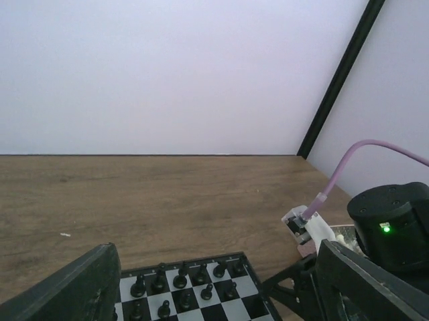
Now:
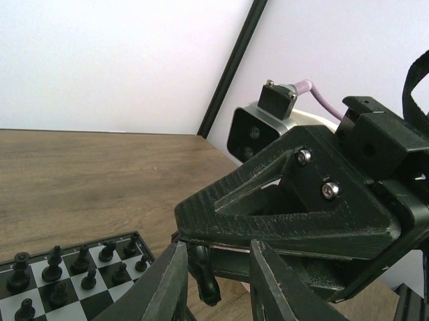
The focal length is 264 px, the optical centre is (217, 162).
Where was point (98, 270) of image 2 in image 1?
[213, 284]
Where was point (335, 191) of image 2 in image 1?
out of view
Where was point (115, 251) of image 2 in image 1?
[226, 269]
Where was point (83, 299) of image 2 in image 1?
[202, 307]
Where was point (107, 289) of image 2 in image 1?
[220, 302]
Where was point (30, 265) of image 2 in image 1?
[165, 272]
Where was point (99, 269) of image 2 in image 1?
[214, 283]
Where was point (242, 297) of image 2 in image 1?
out of view
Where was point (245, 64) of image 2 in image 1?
[350, 82]
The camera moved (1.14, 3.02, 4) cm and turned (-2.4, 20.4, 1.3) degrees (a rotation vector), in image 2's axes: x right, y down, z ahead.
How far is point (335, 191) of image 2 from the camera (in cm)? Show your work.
Match in image 1: out of view, so can't triangulate
Depth by eye ≈ 10.6 cm
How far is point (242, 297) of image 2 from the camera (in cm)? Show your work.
Match in image 1: out of view, so can't triangulate
Depth by eye ≈ 39.6 cm
